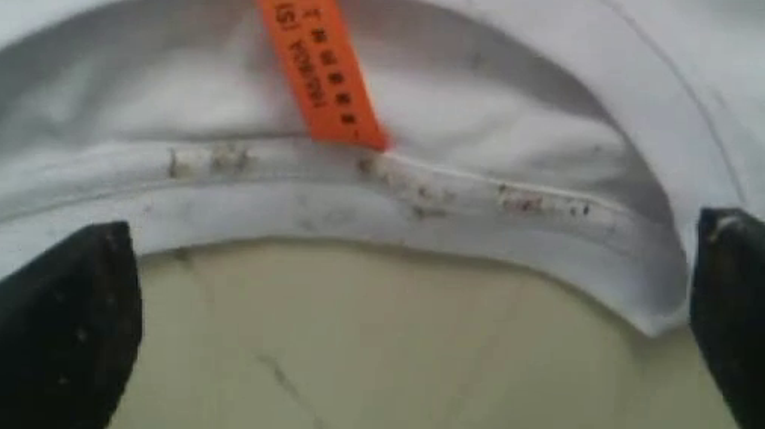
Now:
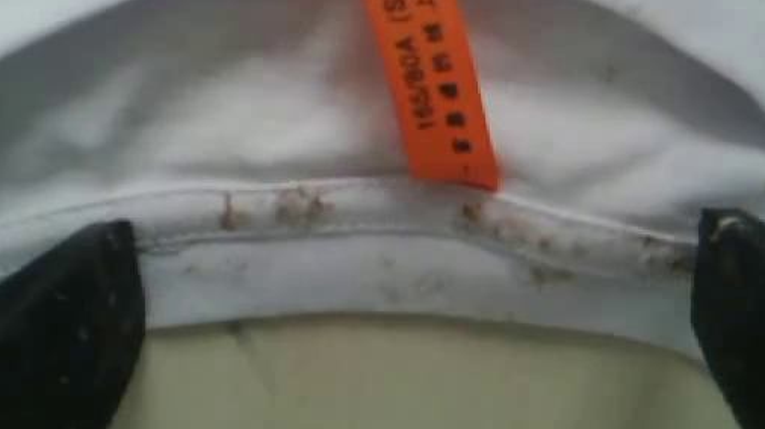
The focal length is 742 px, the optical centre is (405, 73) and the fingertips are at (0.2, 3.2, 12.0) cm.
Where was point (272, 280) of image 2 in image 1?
[212, 215]
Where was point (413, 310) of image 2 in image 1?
[325, 236]
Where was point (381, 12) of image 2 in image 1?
[275, 23]
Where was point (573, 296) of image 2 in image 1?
[447, 228]
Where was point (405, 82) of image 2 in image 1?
[300, 73]
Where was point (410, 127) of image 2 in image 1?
[307, 106]
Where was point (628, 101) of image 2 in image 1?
[489, 82]
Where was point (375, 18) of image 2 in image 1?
[271, 28]
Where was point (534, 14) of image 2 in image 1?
[410, 16]
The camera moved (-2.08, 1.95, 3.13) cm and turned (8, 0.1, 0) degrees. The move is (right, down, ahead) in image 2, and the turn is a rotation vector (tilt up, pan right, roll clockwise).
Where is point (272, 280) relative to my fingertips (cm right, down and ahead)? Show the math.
Match in image 1: (212, 215)
Lens distortion: small
Without the rotation = (212, 215) rotated by (-8, -0.1, 0) degrees = (203, 326)
Disparity in x = 203 - 272 = -69 px
Pixels from centre = 203 - 405 = -202 px
Depth = (focal length * move right - pixels from centre * move ahead) / disparity = (742 * (-2.08) - (-202) * 3.13) / (-69) = (-1543.36 - (-632.26)) / (-69) = -911.1 / (-69) = 13.2 cm
Right of the camera = (x - centre x) * depth / focal length = (272 - 405) * 13.2 / 742 = -2.4 cm
Down from the camera = (y - centre y) * depth / focal length = (280 - 73) * 13.2 / 742 = 3.7 cm
From the fingertips = (right, down, depth) - fingertips = (-2.4, 3.7, 13.2) - (0.2, 3.2, 12.0) = (-2.6, 0.5, 1.2) cm
Between the fingers? maybe
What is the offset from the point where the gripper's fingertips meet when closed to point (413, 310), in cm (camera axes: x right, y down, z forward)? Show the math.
Match in image 1: (325, 236)
Lens distortion: small
Without the rotation = (325, 236) rotated by (-8, -0.1, 0) degrees = (320, 349)
Disparity in x = 320 - 413 = -93 px
Pixels from centre = 320 - 405 = -85 px
Depth = (focal length * move right - pixels from centre * move ahead) / disparity = (742 * (-2.08) - (-85) * 3.13) / (-93) = (-1543.36 - (-266.05)) / (-93) = -1277.31 / (-93) = 13.7 cm
Right of the camera = (x - centre x) * depth / focal length = (413 - 405) * 13.7 / 742 = 0.1 cm
Down from the camera = (y - centre y) * depth / focal length = (310 - 73) * 13.7 / 742 = 4.4 cm
From the fingertips = (right, down, depth) - fingertips = (0.1, 4.4, 13.7) - (0.2, 3.2, 12.0) = (-0.1, 1.2, 1.7) cm
Between the fingers? maybe
